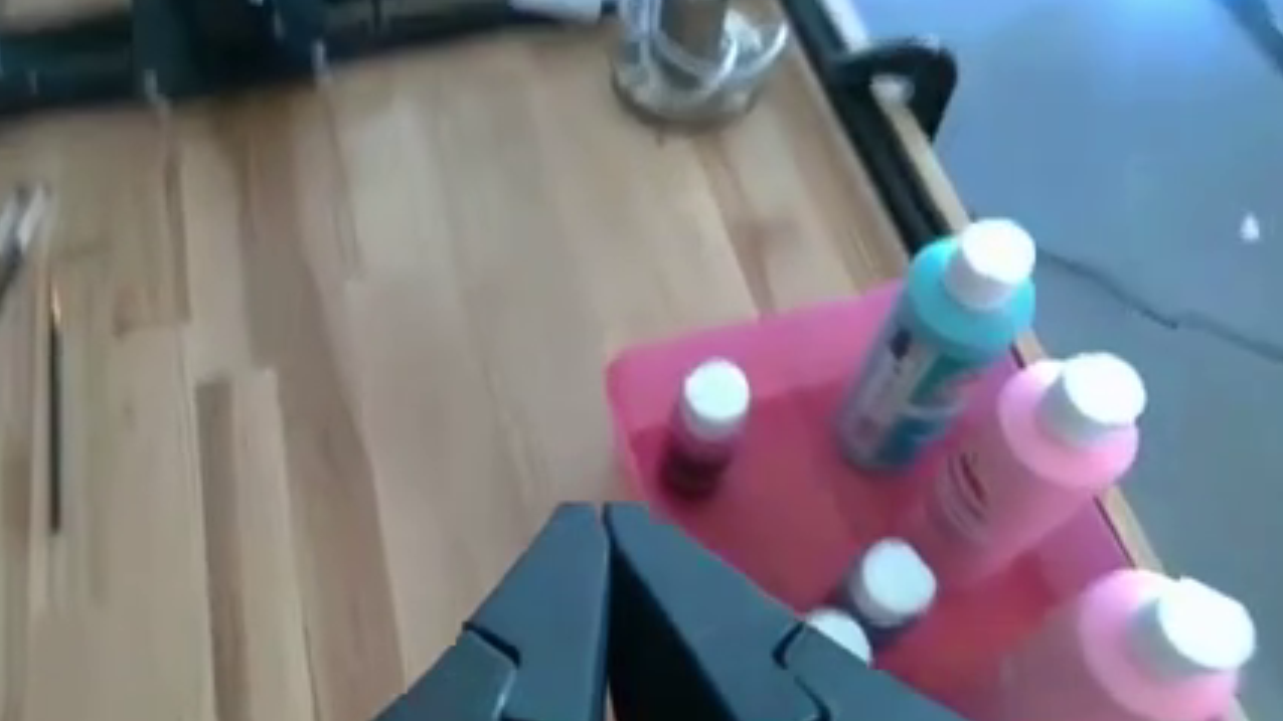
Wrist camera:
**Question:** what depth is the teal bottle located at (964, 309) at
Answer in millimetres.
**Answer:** 373

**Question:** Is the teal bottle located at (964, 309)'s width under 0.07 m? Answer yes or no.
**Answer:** Yes.

